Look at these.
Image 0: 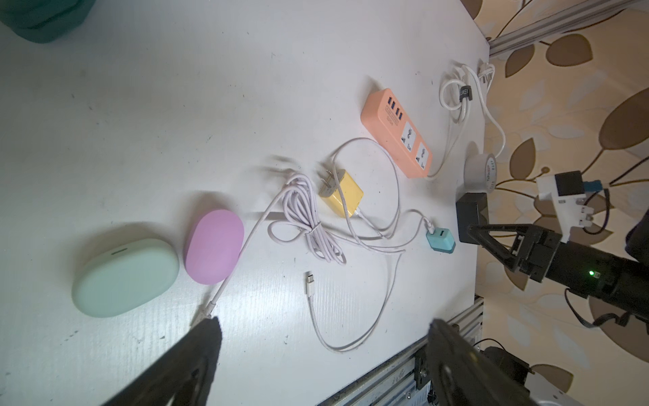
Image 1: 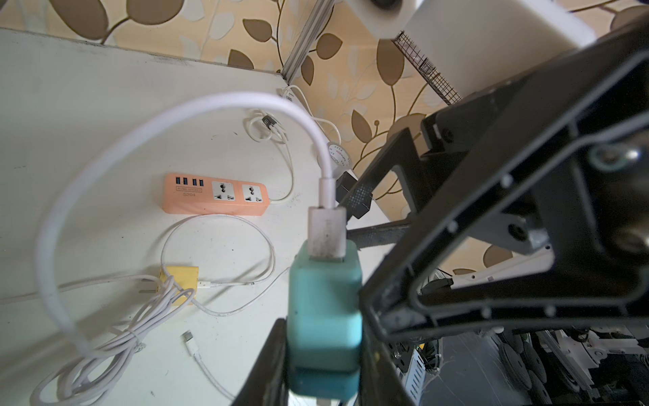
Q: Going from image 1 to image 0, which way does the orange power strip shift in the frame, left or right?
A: right
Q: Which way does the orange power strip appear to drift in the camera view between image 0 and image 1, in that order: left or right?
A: left
